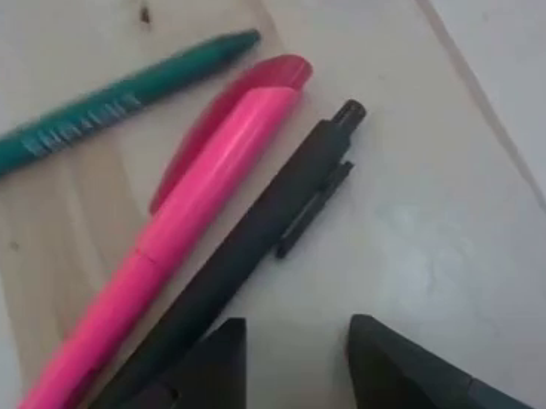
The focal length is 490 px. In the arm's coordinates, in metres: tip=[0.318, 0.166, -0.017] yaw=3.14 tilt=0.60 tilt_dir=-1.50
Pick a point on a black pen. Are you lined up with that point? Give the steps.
Black pen: pixel (254, 230)
Going straight down, the gripper lands at: (301, 337)
Offset right in the picture ≈ -0.010 m
Offset up in the picture ≈ 0.024 m
Picture right, in the arm's axes = (cos(yaw), sin(yaw)) = (cos(3.14), sin(3.14)) = (-1.000, 0.002)
Picture up, in the arm's axes = (-sin(yaw), cos(yaw)) = (-0.002, -1.000)
Move = offset right × picture right + offset up × picture up = -0.010 × (-1.000, 0.002) + 0.024 × (-0.002, -1.000) = (0.010, -0.024) m
Goal = tip + move = (0.318, 0.166) + (0.010, -0.024) = (0.328, 0.142) m
Distance to move = √(0.010² + (-0.024)²) = 0.026 m
Lined up (within 0.02 m)? 0.026 ≥ 0.02, so no
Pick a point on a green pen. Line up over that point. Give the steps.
Green pen: pixel (98, 107)
Going straight down, the gripper lands at: (301, 337)
Offset right in the picture ≈ -0.051 m
Offset up in the picture ≈ 0.059 m
Picture right, in the arm's axes = (cos(yaw), sin(yaw)) = (cos(3.14), sin(3.14)) = (-1.000, 0.002)
Picture up, in the arm's axes = (-sin(yaw), cos(yaw)) = (-0.002, -1.000)
Move = offset right × picture right + offset up × picture up = -0.051 × (-1.000, 0.002) + 0.059 × (-0.002, -1.000) = (0.051, -0.059) m
Goal = tip + move = (0.318, 0.166) + (0.051, -0.059) = (0.369, 0.107) m
Distance to move = √(0.051² + (-0.059)²) = 0.078 m
Already lined up (within 0.02 m)? 0.078 ≥ 0.02, so no
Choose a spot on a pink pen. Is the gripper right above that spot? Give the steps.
Pink pen: pixel (166, 237)
Going straight down, the gripper lands at: (301, 337)
Offset right in the picture ≈ -0.030 m
Offset up in the picture ≈ 0.022 m
Picture right, in the arm's axes = (cos(yaw), sin(yaw)) = (cos(3.14), sin(3.14)) = (-1.000, 0.002)
Picture up, in the arm's axes = (-sin(yaw), cos(yaw)) = (-0.002, -1.000)
Move = offset right × picture right + offset up × picture up = -0.030 × (-1.000, 0.002) + 0.022 × (-0.002, -1.000) = (0.030, -0.022) m
Goal = tip + move = (0.318, 0.166) + (0.030, -0.022) = (0.348, 0.144) m
Distance to move = √(0.030² + (-0.022)²) = 0.037 m
Lined up (within 0.02 m)? 0.037 ≥ 0.02, so no
